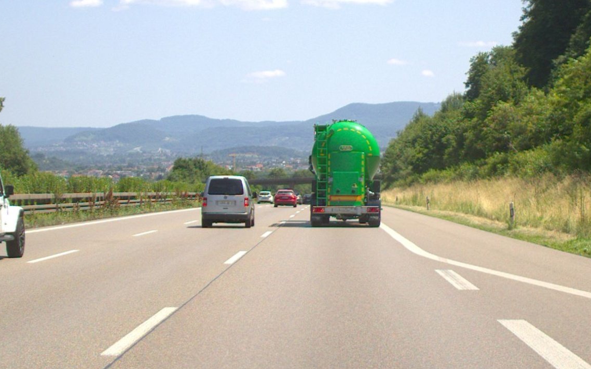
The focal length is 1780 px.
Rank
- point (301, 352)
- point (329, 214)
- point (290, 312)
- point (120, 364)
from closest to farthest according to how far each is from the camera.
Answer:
point (120, 364) → point (301, 352) → point (290, 312) → point (329, 214)

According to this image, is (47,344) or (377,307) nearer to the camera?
(47,344)

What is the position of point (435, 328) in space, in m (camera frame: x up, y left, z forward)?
(-1.50, -1.47, 18.64)

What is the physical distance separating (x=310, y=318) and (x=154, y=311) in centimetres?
210

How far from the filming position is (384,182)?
64234 mm

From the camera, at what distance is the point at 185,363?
49.2ft

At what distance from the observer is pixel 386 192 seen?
6303 centimetres

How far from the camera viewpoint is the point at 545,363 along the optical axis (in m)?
14.9

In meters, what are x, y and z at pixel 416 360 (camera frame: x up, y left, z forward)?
(-1.51, -1.04, 15.35)

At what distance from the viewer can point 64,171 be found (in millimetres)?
69908

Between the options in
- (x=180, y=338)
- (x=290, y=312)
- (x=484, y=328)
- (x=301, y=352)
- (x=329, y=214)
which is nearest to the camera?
(x=301, y=352)

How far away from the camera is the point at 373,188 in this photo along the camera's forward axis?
2479 inches

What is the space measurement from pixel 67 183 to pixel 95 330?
5193 centimetres

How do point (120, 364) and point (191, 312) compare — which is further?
point (191, 312)

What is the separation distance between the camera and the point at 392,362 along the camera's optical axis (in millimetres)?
15151

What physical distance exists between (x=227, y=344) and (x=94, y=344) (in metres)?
1.25

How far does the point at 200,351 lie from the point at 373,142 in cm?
4735

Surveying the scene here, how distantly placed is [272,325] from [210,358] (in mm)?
3634

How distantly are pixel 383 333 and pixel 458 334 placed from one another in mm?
767

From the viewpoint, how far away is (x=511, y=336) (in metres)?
17.9

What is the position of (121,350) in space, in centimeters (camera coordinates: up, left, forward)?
(-149, 158, 1611)

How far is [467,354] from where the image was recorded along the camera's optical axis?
15813mm

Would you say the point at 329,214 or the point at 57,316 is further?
the point at 329,214
